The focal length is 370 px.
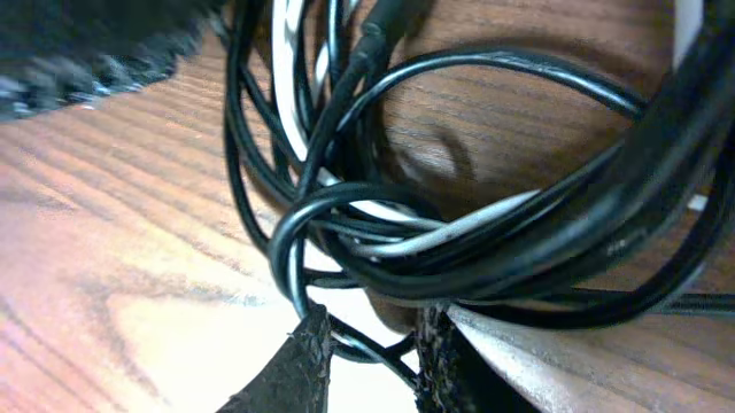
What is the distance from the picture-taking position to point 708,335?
88 mm

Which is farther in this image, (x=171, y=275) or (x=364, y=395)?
(x=171, y=275)

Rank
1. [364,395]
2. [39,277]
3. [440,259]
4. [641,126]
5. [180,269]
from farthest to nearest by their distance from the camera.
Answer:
[39,277], [180,269], [364,395], [440,259], [641,126]

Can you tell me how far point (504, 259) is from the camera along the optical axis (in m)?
0.069

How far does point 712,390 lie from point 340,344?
3.71 inches

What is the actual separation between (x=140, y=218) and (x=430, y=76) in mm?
122

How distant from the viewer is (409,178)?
10.9 centimetres

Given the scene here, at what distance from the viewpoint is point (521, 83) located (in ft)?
0.316

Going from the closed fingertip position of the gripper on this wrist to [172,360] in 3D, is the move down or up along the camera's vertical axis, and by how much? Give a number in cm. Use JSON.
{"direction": "down", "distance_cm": 2.8}

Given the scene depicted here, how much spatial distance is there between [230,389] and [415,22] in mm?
142

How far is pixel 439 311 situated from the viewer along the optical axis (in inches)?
3.48

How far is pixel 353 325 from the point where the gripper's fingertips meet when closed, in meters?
0.025

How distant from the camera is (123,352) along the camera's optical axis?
6.22 inches

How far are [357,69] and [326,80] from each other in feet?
0.049

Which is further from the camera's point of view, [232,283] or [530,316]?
[232,283]

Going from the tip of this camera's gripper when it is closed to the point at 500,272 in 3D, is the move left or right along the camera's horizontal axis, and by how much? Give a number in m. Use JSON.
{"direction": "right", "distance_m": 0.025}

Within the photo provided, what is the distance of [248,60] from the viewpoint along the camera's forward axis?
123 mm

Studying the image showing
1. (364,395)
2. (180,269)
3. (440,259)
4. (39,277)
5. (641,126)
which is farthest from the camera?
(39,277)

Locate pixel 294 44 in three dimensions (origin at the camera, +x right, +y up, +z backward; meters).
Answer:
(-0.020, 0.046, -0.107)

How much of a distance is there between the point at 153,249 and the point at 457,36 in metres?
0.133

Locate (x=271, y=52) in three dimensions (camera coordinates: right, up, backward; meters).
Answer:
(-0.030, 0.050, -0.120)

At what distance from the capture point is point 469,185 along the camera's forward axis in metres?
0.103

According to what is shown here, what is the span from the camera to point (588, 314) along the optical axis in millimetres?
86

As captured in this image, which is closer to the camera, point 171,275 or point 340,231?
point 340,231

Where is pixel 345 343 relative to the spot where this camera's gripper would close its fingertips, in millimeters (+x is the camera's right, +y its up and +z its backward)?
(-6, -8, -19)

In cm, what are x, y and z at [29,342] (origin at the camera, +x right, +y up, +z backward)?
(-16.3, -6.7, -18.0)
